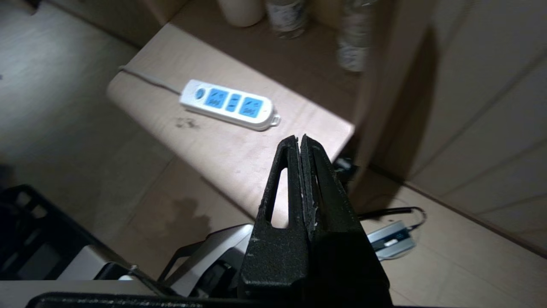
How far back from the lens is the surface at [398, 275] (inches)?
40.6 inches
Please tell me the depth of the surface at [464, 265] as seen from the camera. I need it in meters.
0.992 meters
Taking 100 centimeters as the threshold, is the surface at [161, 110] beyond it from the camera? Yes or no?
no
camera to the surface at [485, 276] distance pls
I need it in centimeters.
96.4 centimeters
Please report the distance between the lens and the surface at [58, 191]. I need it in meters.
1.420 meters
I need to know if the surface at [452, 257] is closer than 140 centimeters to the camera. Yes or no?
yes
